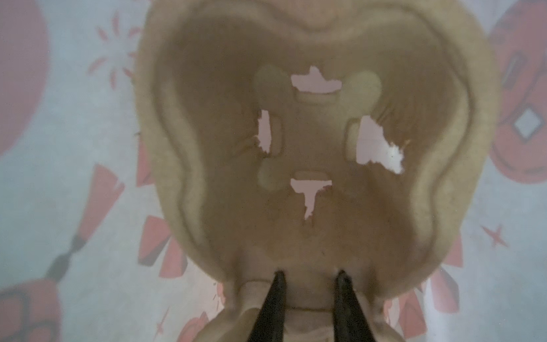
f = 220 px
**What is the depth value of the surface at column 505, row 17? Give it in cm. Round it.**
10 centimetres.

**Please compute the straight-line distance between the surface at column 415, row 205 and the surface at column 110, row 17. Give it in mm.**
About 177 millimetres apart.

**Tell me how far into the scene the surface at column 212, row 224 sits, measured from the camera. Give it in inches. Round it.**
About 4 inches.

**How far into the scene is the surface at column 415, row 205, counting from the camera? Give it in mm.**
Close to 69 millimetres.

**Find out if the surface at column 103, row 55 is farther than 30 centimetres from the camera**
no

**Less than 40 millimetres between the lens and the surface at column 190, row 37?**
no

